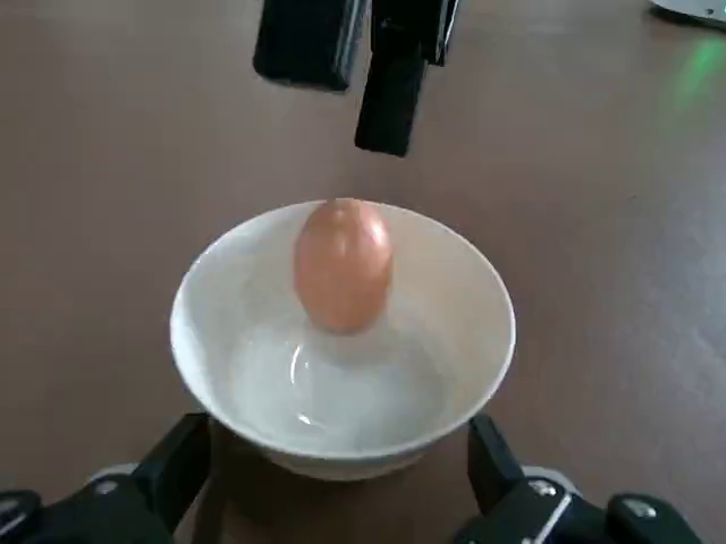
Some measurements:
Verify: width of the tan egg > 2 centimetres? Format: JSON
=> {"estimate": true}
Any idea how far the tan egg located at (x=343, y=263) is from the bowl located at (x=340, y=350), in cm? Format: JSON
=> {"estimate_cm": 4.1}
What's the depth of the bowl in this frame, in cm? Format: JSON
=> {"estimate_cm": 19.2}
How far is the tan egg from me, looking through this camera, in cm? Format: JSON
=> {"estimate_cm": 17.6}
